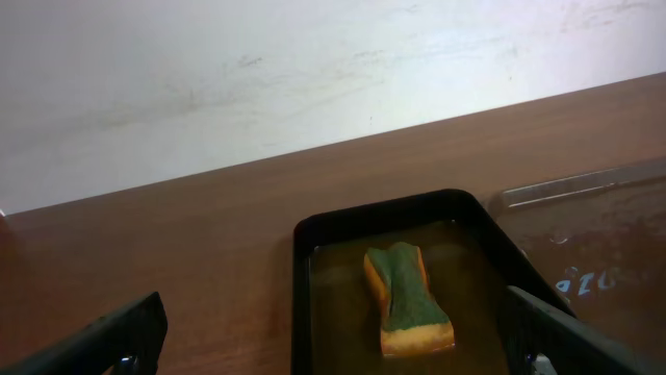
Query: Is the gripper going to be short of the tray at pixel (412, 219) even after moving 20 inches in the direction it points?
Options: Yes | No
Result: No
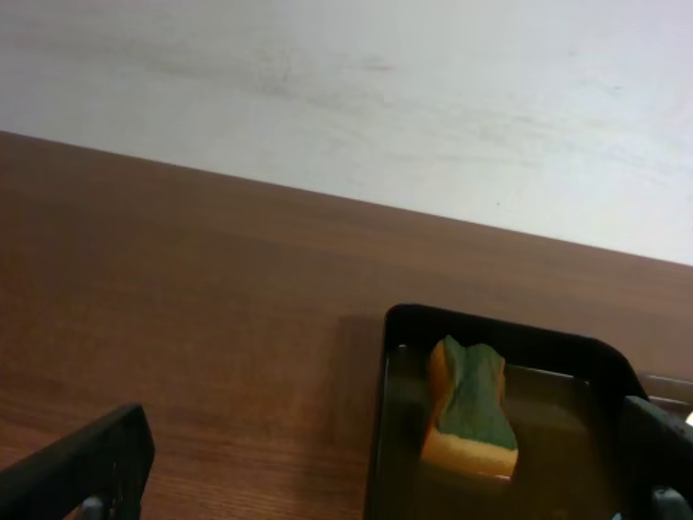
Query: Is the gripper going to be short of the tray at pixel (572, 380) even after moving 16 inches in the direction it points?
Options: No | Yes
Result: No
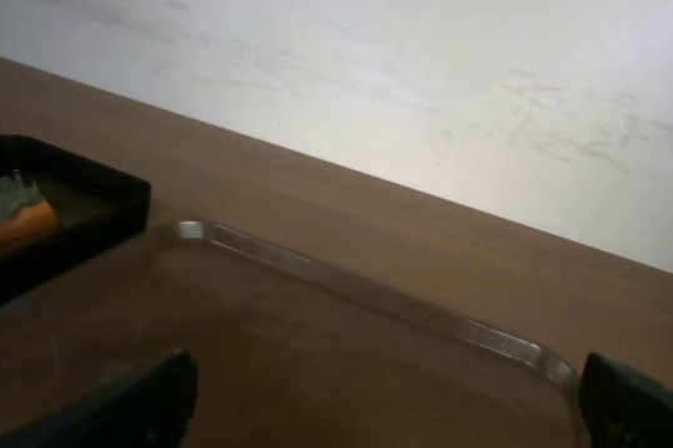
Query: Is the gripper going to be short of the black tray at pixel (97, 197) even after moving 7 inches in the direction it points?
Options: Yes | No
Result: Yes
